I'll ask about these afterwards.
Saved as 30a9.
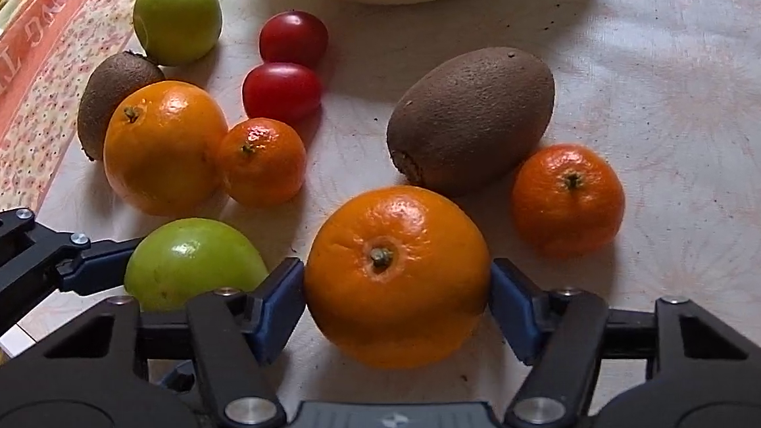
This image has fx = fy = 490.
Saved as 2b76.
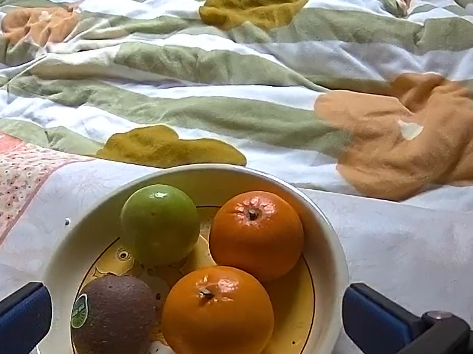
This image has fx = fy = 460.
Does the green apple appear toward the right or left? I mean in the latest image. left
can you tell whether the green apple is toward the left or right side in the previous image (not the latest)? left
